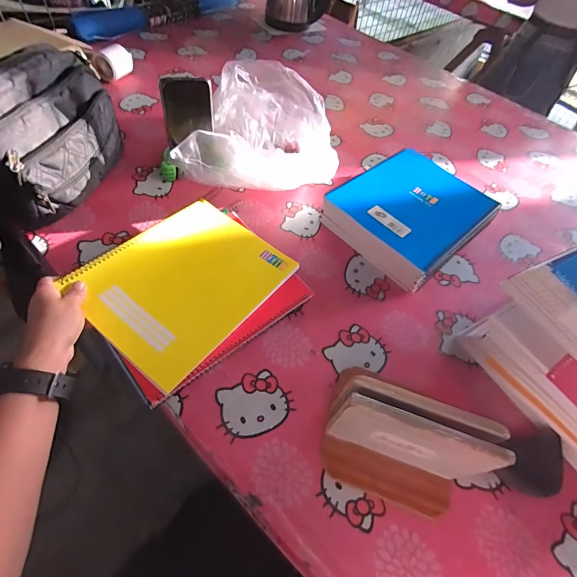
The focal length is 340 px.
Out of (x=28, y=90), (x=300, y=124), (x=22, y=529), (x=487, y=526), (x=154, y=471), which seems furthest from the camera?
(x=154, y=471)

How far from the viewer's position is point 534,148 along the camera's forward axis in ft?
2.813

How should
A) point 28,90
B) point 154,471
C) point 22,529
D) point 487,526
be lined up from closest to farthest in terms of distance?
point 22,529 → point 487,526 → point 28,90 → point 154,471

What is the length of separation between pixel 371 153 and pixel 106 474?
4.003 feet

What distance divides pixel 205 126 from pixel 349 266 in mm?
338

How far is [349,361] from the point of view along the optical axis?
463 millimetres

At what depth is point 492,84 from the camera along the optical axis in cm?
149.5

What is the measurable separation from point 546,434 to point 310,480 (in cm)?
28.5

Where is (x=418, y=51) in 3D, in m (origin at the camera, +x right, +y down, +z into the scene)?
(0.826, -1.507, 2.179)

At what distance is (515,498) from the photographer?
384 millimetres

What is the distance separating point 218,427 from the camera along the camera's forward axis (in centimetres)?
39.8

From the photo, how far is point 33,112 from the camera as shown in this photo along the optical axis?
46.8cm

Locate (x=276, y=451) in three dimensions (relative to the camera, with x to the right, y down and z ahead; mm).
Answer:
(-13, 185, 389)

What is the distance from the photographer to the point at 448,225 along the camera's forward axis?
555 millimetres

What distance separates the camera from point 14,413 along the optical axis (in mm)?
312

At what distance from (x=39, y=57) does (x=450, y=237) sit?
2.166 feet

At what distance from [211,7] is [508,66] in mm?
1195

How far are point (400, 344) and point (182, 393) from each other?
300 mm

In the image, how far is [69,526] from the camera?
3.411 feet

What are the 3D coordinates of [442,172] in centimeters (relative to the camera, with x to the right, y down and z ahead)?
(29.2, -22.0, 65.0)

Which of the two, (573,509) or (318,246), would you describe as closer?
(573,509)

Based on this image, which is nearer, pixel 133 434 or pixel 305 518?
pixel 305 518

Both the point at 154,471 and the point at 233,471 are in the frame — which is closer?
the point at 233,471
